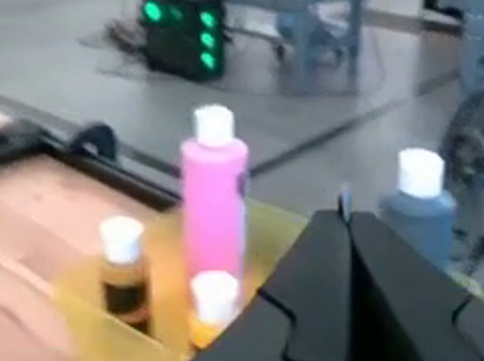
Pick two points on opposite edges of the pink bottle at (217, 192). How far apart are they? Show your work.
Actual span: about 4.6 cm
Endpoints: (183, 192), (244, 192)
Span in the image = 244 - 183 = 61 px
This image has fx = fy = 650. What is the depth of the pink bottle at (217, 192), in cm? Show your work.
Depth = focal length * actual span / span in the image = 650 * 4.6 / 61 = 49.0 cm
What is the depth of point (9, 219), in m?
0.661
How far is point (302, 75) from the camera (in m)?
3.813
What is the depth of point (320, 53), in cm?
405.5
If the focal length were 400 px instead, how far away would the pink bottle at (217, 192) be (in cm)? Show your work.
Depth = focal length * actual span / span in the image = 400 * 4.6 / 61 = 30.2 cm
